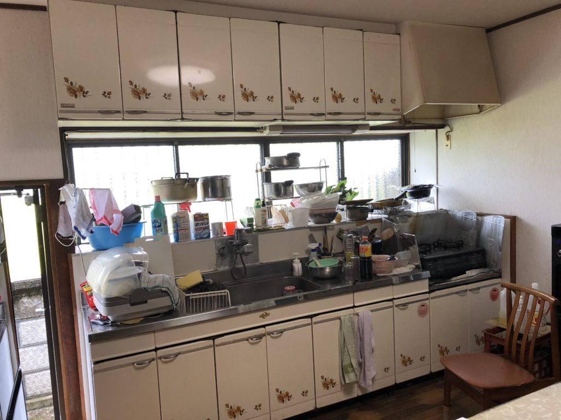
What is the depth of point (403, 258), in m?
3.171
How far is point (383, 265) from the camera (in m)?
2.992
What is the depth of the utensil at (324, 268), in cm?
301.0
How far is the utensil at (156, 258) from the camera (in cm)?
269.2
